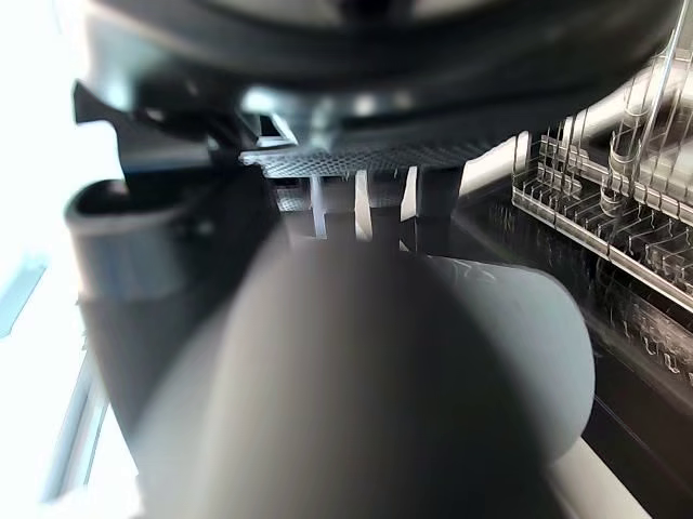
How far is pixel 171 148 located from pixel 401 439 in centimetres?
6.4

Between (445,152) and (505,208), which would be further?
(505,208)

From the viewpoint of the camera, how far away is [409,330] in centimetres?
7.3

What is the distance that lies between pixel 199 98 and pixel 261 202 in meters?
0.019

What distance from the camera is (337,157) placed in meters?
0.073

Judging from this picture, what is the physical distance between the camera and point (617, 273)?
409 millimetres

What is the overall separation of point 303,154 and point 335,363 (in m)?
0.045

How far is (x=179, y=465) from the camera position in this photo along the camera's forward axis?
0.055m

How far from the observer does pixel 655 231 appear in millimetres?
418

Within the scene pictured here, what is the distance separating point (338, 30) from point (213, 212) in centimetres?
3.1

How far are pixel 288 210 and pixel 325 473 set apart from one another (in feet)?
0.265

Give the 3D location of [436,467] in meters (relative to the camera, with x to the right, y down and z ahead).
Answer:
(0.016, 0.039, 0.064)

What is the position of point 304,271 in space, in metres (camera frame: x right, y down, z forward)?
(-0.010, 0.002, 0.071)

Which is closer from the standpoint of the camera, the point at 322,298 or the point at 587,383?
the point at 322,298

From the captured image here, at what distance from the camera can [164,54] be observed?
0.043 metres

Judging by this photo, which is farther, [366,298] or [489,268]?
[489,268]

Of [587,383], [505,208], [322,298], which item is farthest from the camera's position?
[505,208]

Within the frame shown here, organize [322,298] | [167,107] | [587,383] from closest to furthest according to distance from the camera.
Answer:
[167,107] < [322,298] < [587,383]

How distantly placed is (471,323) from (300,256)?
0.148 ft

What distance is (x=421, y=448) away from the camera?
6.3 cm

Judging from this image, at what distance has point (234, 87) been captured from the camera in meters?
0.046

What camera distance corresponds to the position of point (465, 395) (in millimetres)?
71

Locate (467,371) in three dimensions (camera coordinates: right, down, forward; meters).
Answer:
(0.026, 0.024, 0.074)
